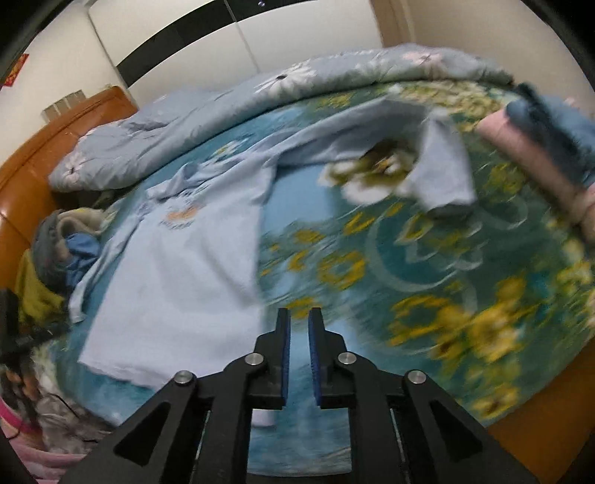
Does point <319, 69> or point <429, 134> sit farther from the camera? point <319, 69>
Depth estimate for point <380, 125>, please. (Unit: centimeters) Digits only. 25.2
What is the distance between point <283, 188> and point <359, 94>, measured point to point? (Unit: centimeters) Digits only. 41.1
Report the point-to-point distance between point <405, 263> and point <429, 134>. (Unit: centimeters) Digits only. 13.9
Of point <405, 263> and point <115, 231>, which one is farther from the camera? point <115, 231>
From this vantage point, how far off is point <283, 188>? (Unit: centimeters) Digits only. 28.7
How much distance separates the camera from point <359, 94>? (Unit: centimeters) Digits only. 46.2
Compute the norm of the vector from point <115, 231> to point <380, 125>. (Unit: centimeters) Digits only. 64.4
